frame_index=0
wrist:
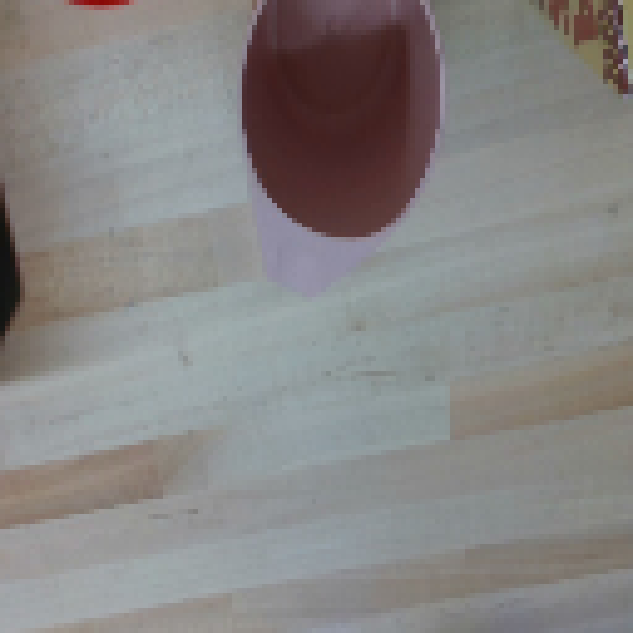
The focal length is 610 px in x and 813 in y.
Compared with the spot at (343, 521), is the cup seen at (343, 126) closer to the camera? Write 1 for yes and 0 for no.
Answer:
1
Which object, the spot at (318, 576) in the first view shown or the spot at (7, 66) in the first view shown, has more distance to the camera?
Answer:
The spot at (318, 576) in the first view shown
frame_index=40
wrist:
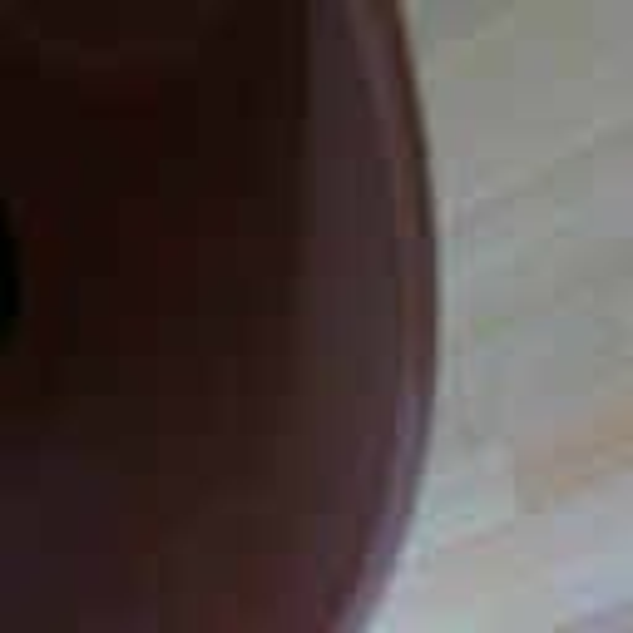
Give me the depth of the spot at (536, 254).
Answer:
6.8 inches
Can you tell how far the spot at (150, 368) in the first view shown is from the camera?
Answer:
15.3 inches
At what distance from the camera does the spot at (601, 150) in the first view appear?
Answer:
13.6 inches
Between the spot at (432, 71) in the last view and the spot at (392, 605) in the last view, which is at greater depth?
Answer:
The spot at (392, 605) in the last view
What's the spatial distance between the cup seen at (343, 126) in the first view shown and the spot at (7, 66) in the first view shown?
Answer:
7.1 inches
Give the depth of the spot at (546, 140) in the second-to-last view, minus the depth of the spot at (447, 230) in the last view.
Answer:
6.9 inches
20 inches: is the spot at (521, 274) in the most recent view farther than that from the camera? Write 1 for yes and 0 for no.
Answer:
0
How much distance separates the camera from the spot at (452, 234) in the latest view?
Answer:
6.6 inches
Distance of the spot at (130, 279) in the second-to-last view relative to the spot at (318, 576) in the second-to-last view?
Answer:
8.3 inches
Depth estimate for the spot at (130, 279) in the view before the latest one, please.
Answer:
14.5 inches
